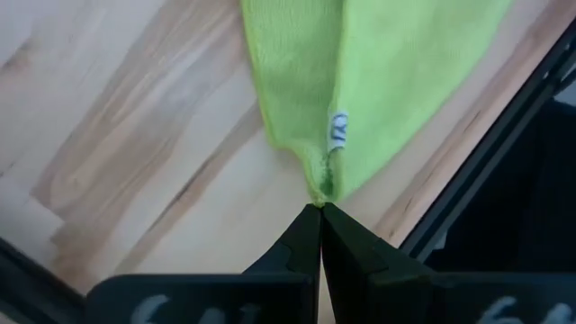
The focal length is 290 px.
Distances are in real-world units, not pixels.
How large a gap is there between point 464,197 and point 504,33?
0.418 feet

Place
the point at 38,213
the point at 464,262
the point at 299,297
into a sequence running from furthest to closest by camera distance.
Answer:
the point at 464,262 → the point at 38,213 → the point at 299,297

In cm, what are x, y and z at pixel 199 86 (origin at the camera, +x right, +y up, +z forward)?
(-6.1, 5.2, 19.4)

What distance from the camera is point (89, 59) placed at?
18.6cm

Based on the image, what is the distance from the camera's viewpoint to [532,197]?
225 mm

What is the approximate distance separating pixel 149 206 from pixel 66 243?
0.057 m

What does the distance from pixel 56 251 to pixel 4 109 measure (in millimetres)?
95

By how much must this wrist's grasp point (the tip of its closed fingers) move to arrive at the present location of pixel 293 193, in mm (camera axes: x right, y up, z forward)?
(-8, -1, 92)

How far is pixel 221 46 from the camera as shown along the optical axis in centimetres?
19.6

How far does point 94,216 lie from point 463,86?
0.273 metres

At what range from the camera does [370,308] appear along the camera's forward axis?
56 mm

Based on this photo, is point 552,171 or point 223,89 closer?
point 223,89

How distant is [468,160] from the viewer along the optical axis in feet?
0.708

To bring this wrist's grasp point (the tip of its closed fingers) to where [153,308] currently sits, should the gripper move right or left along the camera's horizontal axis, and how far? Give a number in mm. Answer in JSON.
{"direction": "left", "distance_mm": 27}

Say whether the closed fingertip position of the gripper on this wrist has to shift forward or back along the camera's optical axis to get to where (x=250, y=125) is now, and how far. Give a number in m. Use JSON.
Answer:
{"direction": "forward", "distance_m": 0.086}

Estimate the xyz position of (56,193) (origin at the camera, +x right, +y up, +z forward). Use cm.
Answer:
(-15.0, -1.9, 18.5)

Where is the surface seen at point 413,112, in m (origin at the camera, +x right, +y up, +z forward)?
(0.086, 0.037, 0.204)

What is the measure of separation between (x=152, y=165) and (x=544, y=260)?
30.3cm

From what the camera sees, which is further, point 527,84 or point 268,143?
point 527,84

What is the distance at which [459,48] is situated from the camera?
0.689 ft

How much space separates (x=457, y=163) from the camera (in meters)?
0.215

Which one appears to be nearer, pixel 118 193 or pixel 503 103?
pixel 118 193

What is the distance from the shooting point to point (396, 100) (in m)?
0.201

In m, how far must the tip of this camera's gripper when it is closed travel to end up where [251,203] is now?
0.097

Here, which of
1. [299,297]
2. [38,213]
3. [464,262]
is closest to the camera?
[299,297]

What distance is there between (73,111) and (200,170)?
8.9 cm

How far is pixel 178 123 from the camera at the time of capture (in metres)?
0.193
